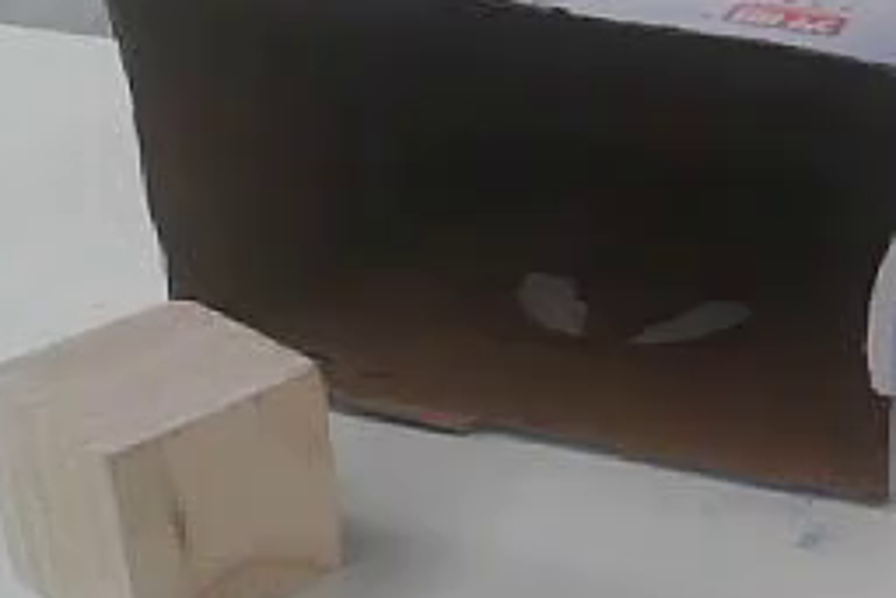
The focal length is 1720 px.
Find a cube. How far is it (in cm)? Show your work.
Location: (159, 480)
Edge pixels: (3, 539), (330, 425)
Span in pixels = sqrt((330 - 3)^2 + (539 - 425)^2) = 346 px
True span ≈ 9.0 cm
Distance = focal length * true span / span in pixels = 1720 * 9.0 / 346 = 44.7 cm
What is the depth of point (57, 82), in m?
0.813
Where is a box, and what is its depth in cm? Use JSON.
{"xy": [600, 155], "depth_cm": 69.4}
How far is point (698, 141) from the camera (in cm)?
67.6
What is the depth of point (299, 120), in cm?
57.8
